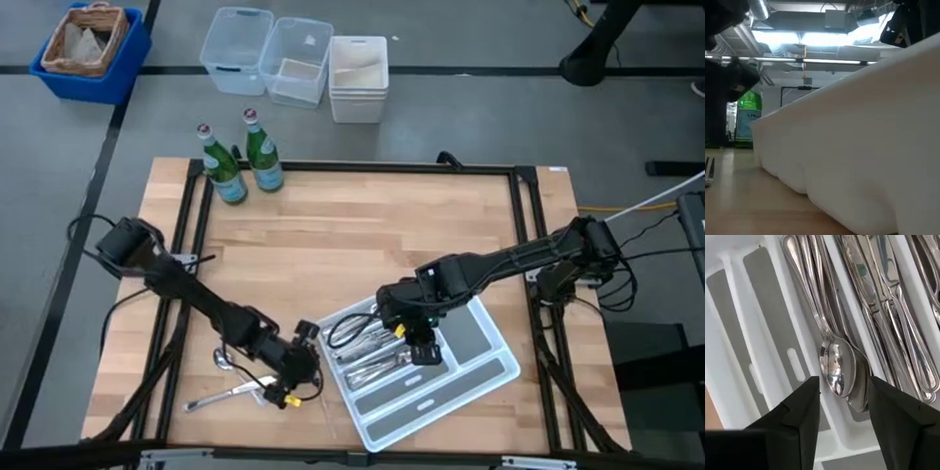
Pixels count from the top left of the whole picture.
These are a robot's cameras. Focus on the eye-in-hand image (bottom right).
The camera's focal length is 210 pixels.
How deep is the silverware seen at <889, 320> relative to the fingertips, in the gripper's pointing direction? Looks like 0.113 meters.
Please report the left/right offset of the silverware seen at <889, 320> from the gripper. Just about 0.054 meters right.
